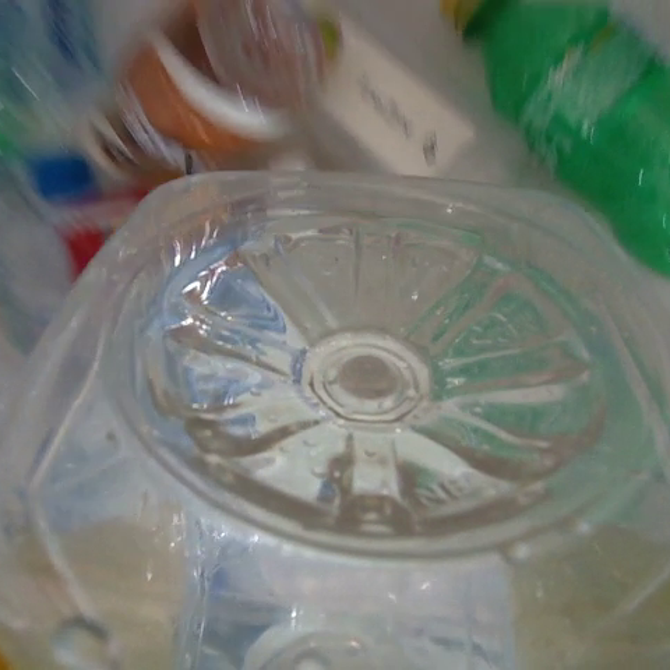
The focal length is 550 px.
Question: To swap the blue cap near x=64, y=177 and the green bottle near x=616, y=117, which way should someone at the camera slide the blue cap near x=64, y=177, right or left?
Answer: Right.

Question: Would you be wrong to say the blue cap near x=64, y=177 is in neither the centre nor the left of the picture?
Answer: Yes.

